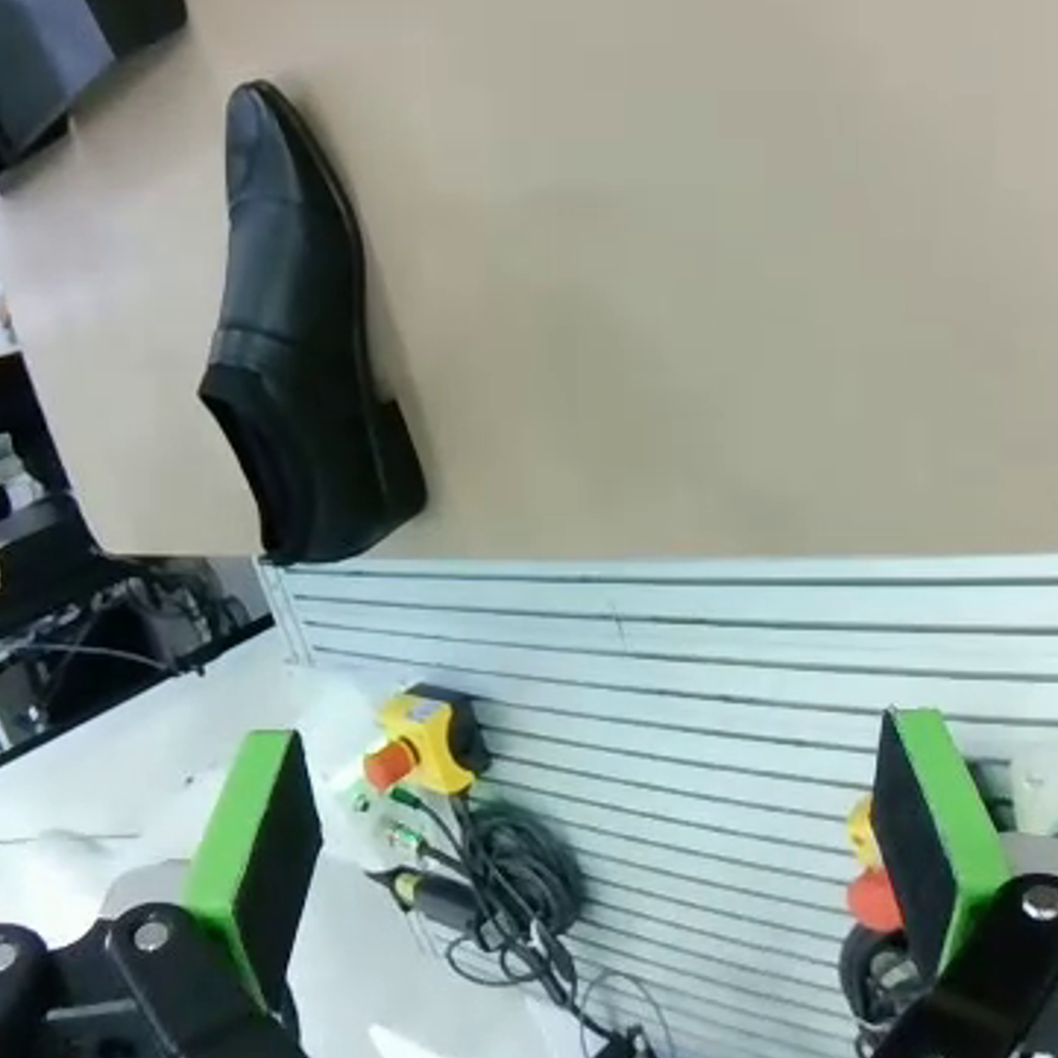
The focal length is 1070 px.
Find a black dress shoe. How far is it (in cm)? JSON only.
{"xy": [326, 455], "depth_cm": 56.7}
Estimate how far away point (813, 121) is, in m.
0.38
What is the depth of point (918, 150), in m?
0.36
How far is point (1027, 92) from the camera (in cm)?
32.4
